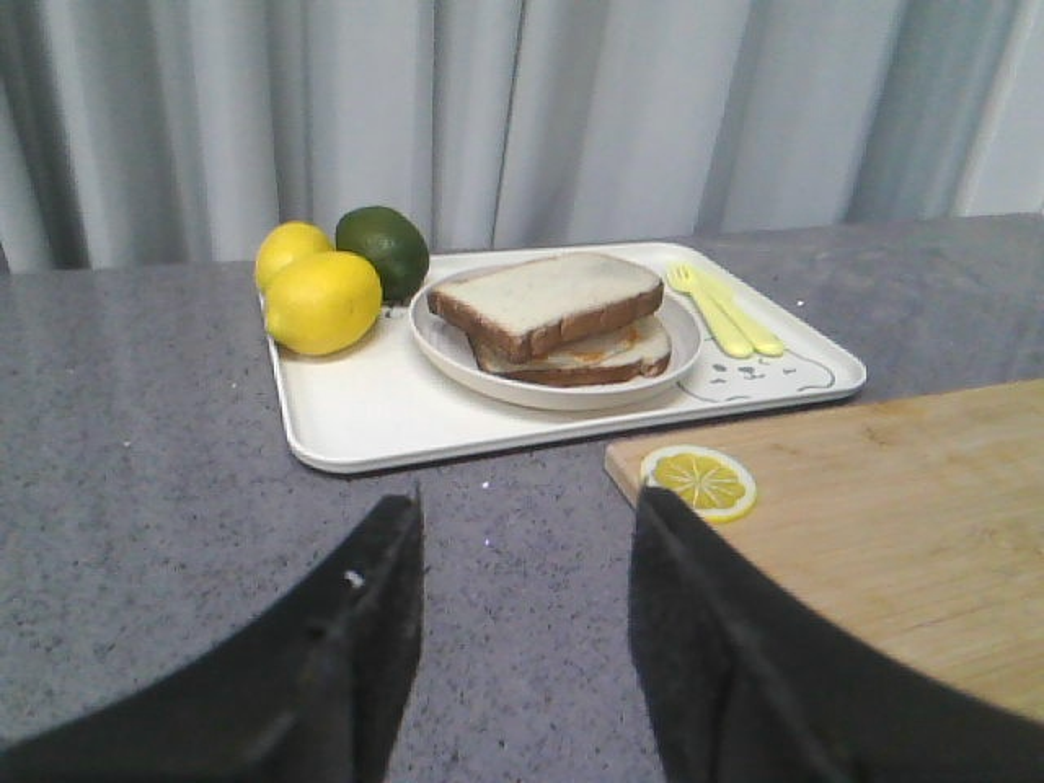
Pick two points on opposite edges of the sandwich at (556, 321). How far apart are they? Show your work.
Real size ≈ 12.3 cm
Opposite edges: (466, 333), (655, 310)
Size in pixels = sqrt((655 - 466)^2 + (333 - 310)^2) = 190 px
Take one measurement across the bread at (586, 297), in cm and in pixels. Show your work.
Real size ≈ 13.7 cm
Opposite edges: (460, 327), (660, 280)
Size in pixels = sqrt((660 - 460)^2 + (327 - 280)^2) = 205 px
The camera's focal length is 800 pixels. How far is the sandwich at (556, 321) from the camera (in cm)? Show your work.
Depth = focal length * real size / size in pixels = 800 * 12.3 / 190 = 51.8 cm
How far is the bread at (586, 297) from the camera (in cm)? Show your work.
Depth = focal length * real size / size in pixels = 800 * 13.7 / 205 = 53.5 cm
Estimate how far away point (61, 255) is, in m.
0.64
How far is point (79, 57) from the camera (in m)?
0.57
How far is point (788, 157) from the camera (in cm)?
82.0
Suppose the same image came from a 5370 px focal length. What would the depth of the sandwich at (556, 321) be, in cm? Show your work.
Depth = focal length * real size / size in pixels = 5370 * 12.3 / 190 = 347.6 cm
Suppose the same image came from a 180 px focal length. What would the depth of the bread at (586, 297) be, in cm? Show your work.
Depth = focal length * real size / size in pixels = 180 * 13.7 / 205 = 12.0 cm
